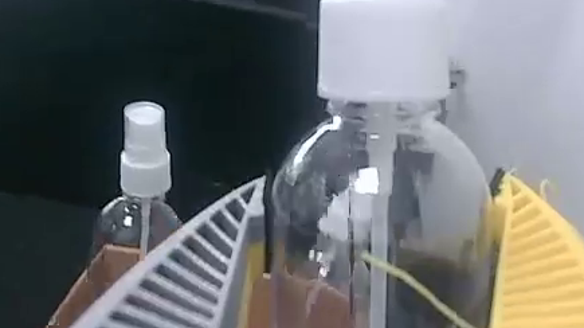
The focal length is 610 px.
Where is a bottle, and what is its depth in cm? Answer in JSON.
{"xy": [138, 221], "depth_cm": 28.8}
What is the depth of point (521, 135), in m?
1.629
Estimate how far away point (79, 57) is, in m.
0.603
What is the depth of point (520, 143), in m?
1.633
